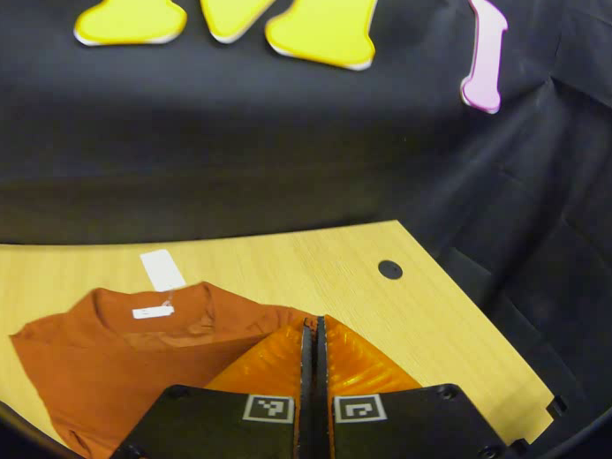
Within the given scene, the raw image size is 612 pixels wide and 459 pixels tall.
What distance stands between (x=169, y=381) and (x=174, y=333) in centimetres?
7.9

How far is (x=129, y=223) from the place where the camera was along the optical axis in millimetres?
381

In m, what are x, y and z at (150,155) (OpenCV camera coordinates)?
(-0.197, -0.100, 0.306)

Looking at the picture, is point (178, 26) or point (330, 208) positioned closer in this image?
point (178, 26)

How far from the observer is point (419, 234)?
74.3 cm

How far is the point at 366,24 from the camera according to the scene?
275mm

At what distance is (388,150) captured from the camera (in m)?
0.46

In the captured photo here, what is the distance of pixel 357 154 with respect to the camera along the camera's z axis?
435mm

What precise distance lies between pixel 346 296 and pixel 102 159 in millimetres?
435

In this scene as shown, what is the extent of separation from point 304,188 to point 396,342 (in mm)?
321

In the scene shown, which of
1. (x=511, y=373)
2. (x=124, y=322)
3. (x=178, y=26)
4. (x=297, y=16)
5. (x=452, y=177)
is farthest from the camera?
(x=452, y=177)

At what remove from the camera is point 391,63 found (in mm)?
333

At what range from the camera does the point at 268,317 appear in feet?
1.25

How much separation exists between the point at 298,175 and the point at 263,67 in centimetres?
19.7

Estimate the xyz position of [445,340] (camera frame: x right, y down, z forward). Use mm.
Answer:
(238, 226, 417)

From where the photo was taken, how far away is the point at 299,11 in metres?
0.24

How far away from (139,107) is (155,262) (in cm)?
27.4

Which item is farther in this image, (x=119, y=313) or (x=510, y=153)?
(x=510, y=153)

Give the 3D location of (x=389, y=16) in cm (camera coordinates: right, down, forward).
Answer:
(11.3, -33.4, 27.3)

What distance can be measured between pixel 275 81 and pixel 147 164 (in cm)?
20.1

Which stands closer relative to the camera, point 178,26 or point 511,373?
point 178,26

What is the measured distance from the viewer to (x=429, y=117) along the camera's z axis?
0.43 meters

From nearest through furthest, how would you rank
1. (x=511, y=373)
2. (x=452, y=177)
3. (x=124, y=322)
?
(x=124, y=322) < (x=511, y=373) < (x=452, y=177)
